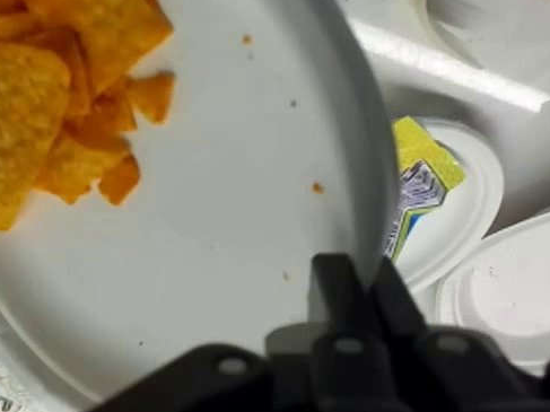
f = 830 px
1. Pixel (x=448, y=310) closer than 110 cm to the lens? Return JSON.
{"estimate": true}
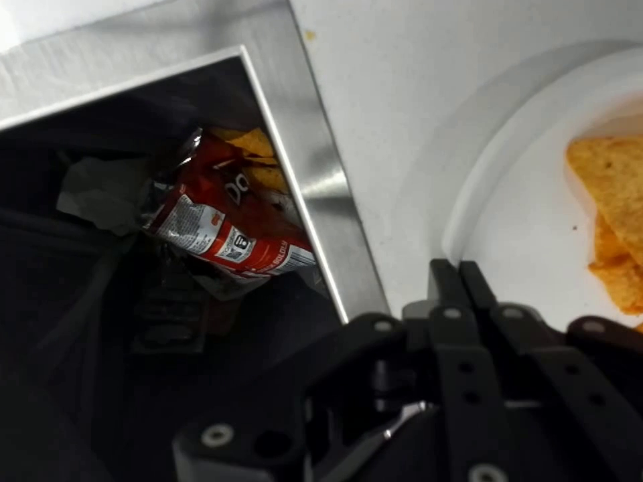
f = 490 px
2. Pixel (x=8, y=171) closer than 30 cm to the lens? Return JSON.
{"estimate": false}
